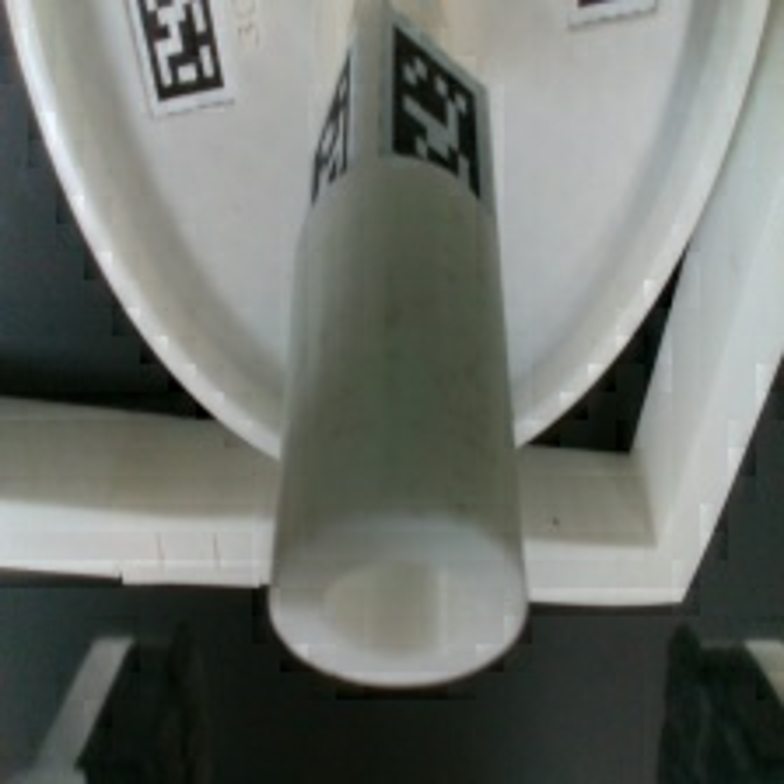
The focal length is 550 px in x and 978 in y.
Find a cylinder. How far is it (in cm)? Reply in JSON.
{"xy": [404, 421], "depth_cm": 8.0}
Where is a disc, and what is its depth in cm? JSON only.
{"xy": [124, 229], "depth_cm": 17.3}
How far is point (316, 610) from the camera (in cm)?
9.1
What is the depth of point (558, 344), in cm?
20.8
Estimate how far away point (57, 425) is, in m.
0.209
